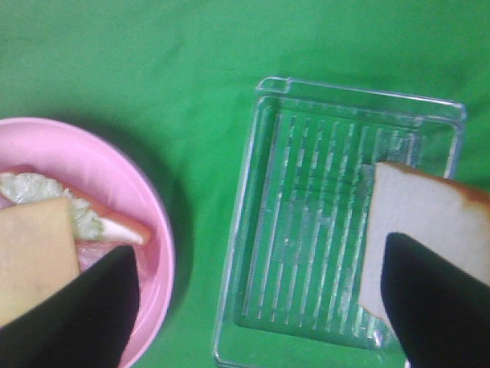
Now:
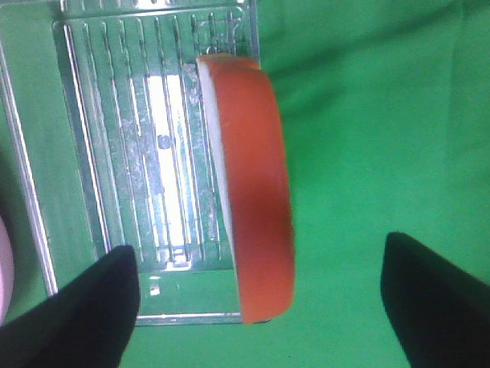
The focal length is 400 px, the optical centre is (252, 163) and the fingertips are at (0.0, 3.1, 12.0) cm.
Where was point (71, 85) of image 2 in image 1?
[266, 156]
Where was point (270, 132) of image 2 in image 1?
out of view
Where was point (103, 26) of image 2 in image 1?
[307, 120]
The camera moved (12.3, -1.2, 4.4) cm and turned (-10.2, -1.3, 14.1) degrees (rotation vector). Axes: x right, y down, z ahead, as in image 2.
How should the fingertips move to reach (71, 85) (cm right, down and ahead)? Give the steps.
Same point in image 1: (266, 156)
Lens distortion: small
Without the rotation = (266, 156) rotated by (10.2, 1.3, -14.1) degrees = (264, 80)
Parallax in x = 264 − 71 = 193 px
Pixels from centre = 264 − 252 = 12 px
Depth = (focal length × move right − pixels from centre × move ahead) / parallax = (400 × 12.3 − 12 × 4.4) / 193 = (4920 − 52.8) / 193 = 4867.2 / 193 = 25.2 cm
Right of the camera = (x − centre x) × depth / focal length = (71 − 252) × 25.2 / 400 = -11.4 cm
Down from the camera = (y − centre y) × depth / focal length = (85 − 163) × 25.2 / 400 = -4.9 cm
Offset = (right, down, depth) − fingertips = (-11.4, -4.9, 25.2) − (0.0, 3.1, 12.0) = (-11.4, -8.0, 13.2) cm
Between the fingers? no
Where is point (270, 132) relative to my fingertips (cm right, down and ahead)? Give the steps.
Same point in image 1: out of view, so can't triangulate
Depth by eye ≈ 13.0 cm
Right of the camera = (x − centre x) × depth / focal length = (270 − 252) × 13.0 / 400 = 0.6 cm
Down from the camera = (y − centre y) × depth / focal length = (132 − 163) × 13.0 / 400 = -1.0 cm
Offset = (right, down, depth) − fingertips = (0.6, -1.0, 13.0) − (0.0, 3.1, 12.0) = (0.6, -4.1, 1.0) cm
Between the fingers? no
